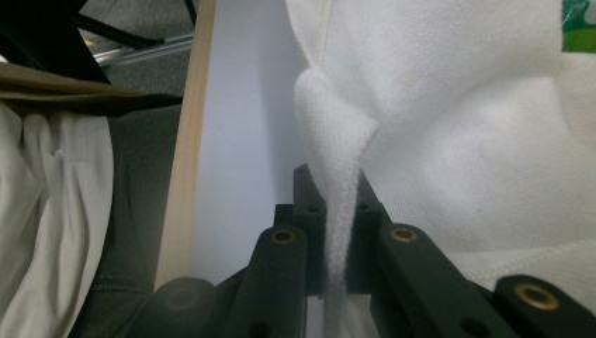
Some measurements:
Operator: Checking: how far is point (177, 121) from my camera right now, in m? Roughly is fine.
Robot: Approx. 0.30 metres
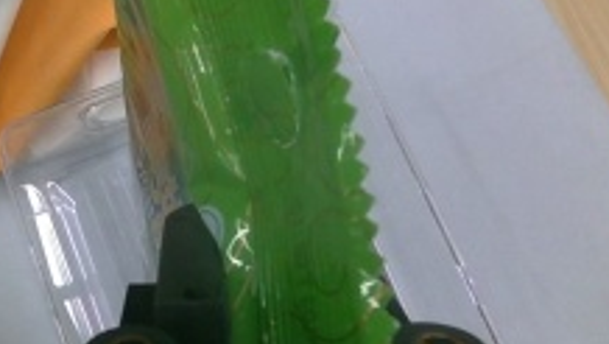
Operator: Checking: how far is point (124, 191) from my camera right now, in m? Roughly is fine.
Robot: Approx. 0.31 metres
